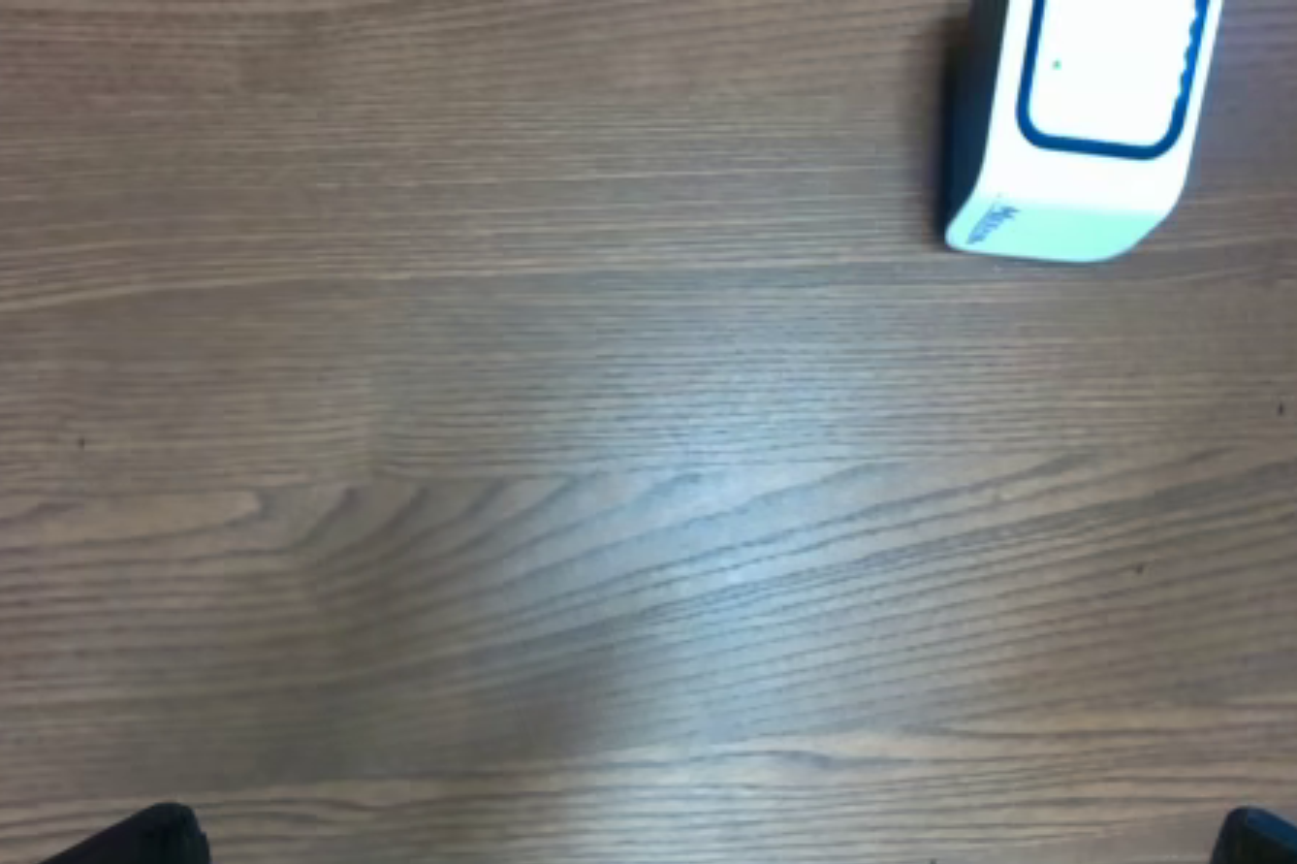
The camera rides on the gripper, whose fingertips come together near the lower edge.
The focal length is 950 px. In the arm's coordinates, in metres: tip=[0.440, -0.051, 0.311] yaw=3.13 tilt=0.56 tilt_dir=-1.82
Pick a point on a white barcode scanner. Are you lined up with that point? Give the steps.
White barcode scanner: at (1074, 117)
Spot straight below the gripper: (582, 663)
Offset right in the image ≈ 0.188 m
Offset up in the image ≈ 0.224 m
Image right, in the arm's axes = (cos(yaw), sin(yaw)) = (cos(3.13), sin(3.13)) = (-1.000, 0.012)
Image up, in the arm's axes = (-sin(yaw), cos(yaw)) = (-0.012, -1.000)
Move = offset right × image right + offset up × image up = 0.188 × (-1.000, 0.012) + 0.224 × (-0.012, -1.000) = (-0.191, -0.222) m
Goal = tip + move = (0.440, -0.051) + (-0.191, -0.222) = (0.249, -0.273) m
Length of the move = √((-0.191)² + (-0.222)²) = 0.293 m
Lined up (within 0.02 m)? 0.293 ≥ 0.02, so no
